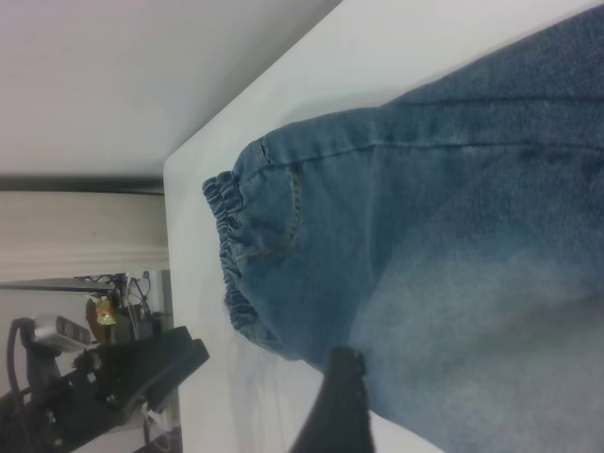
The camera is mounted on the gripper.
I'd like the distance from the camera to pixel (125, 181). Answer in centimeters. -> Depth: 103.2 centimeters.
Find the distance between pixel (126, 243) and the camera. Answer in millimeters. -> Close to 1001 millimeters.
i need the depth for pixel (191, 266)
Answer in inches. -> Depth: 33.5 inches.
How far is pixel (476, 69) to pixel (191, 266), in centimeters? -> 63.9 centimeters
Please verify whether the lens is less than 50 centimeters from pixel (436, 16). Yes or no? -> yes
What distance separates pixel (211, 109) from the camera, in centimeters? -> Close to 70.3 centimeters.
